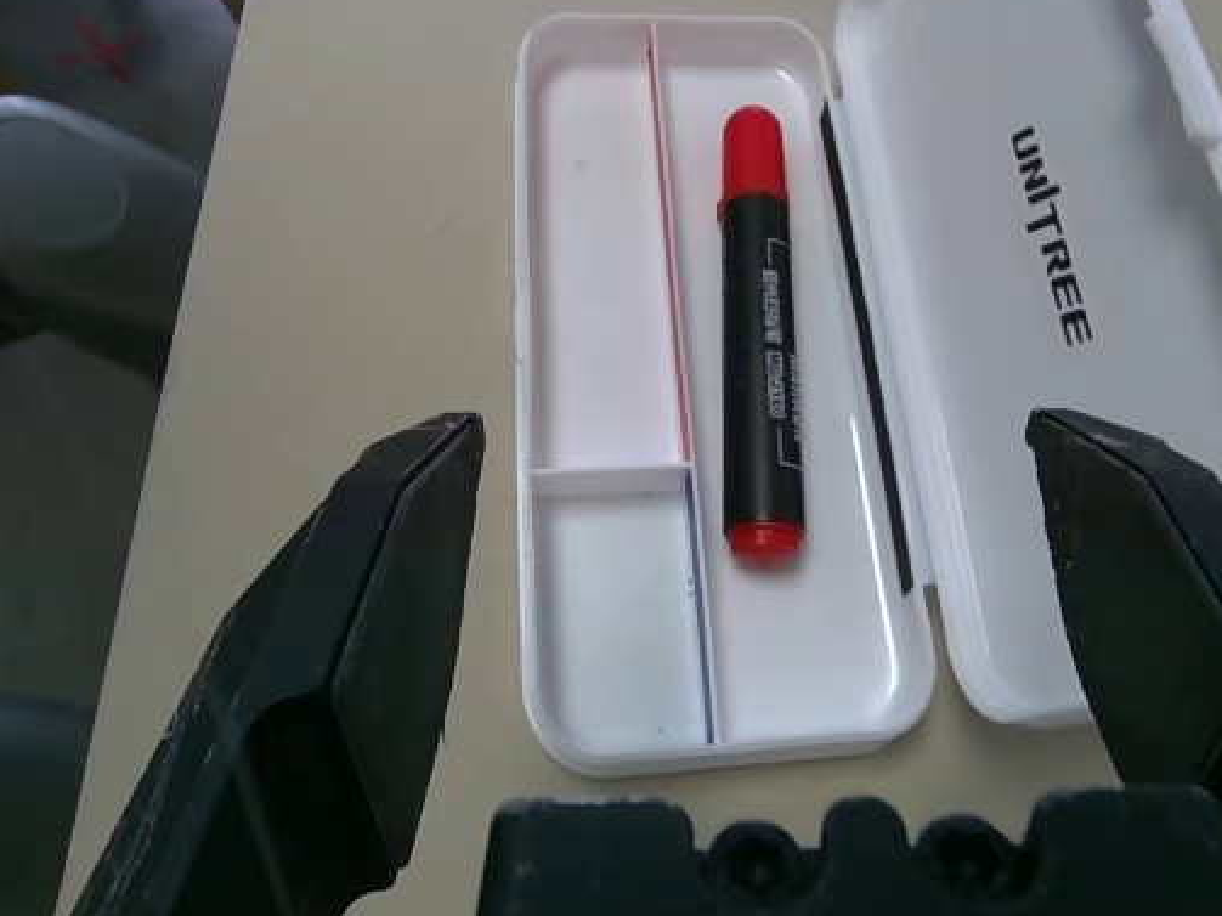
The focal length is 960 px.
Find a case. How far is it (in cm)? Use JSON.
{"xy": [1028, 224], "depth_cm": 20.7}
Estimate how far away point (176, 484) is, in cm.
22.3
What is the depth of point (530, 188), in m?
0.265
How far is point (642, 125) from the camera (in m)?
0.278
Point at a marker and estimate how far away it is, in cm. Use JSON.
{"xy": [764, 479], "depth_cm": 21.2}
